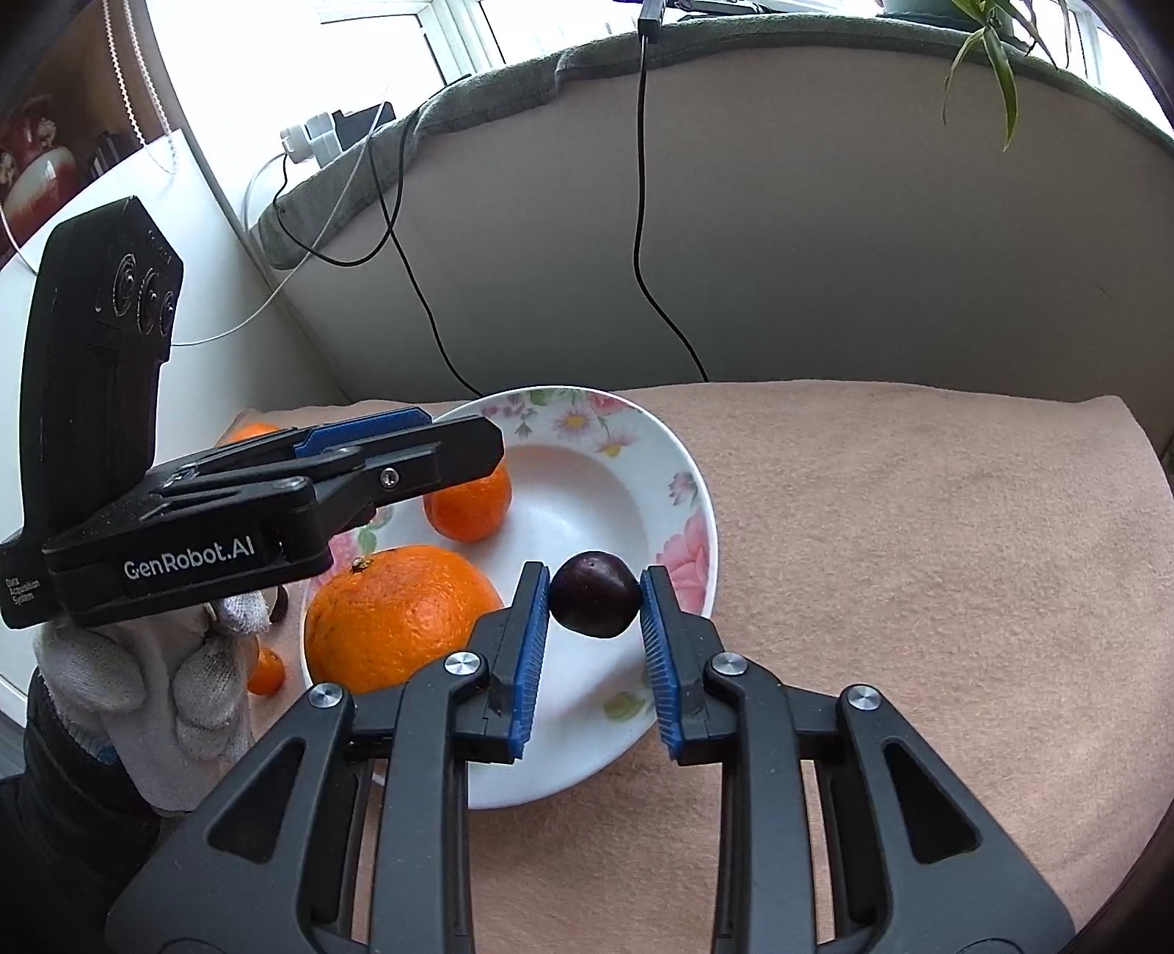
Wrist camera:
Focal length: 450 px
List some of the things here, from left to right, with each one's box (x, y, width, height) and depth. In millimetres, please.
- small orange fruit: [247, 647, 38, 49]; 169 mm
- white power adapter: [280, 113, 63, 55]; 312 mm
- small orange fruit: [304, 545, 199, 148]; 109 mm
- white floral plate: [315, 387, 403, 422]; 188 mm

